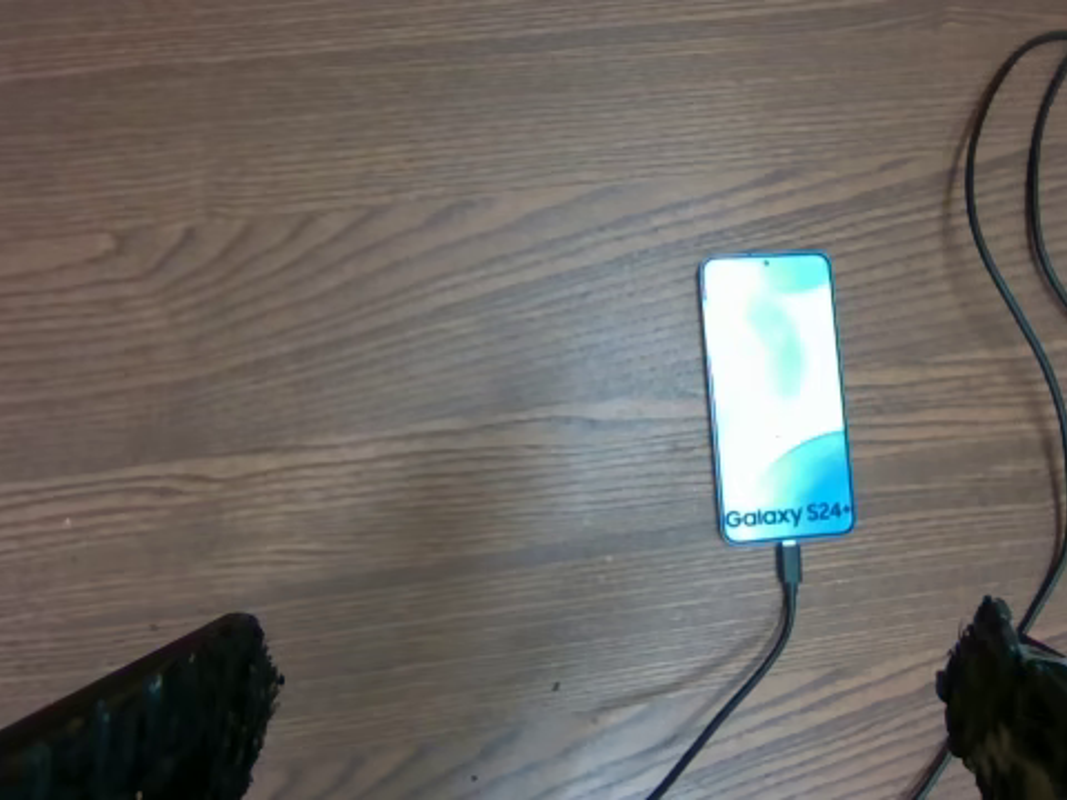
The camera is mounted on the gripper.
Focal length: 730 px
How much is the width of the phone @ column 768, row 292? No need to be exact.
I'd say 7 centimeters.
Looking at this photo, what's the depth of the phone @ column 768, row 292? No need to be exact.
The phone @ column 768, row 292 sits about 40 centimeters away.
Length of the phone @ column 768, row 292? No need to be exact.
16 centimeters, roughly.
